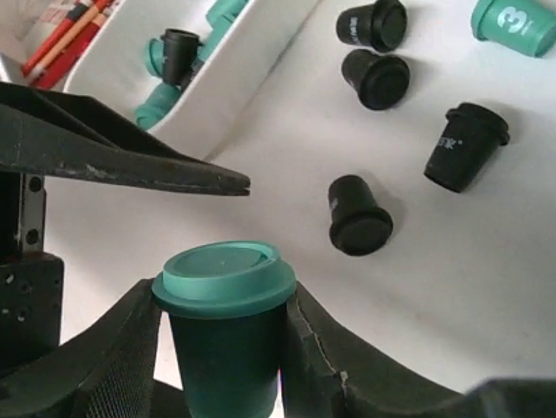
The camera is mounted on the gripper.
From the viewpoint of this photo, the upright teal coffee capsule at (x=223, y=372) is 12.7cm away.
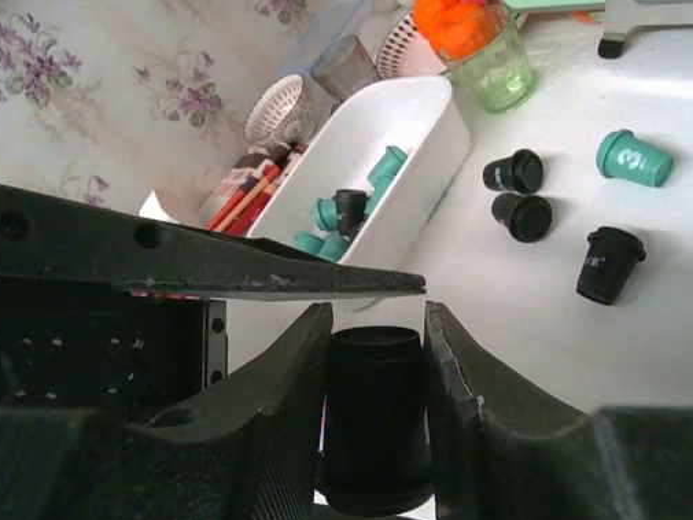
From the viewpoint of this photo, the black coffee capsule at (x=375, y=432) is 12.8cm away.
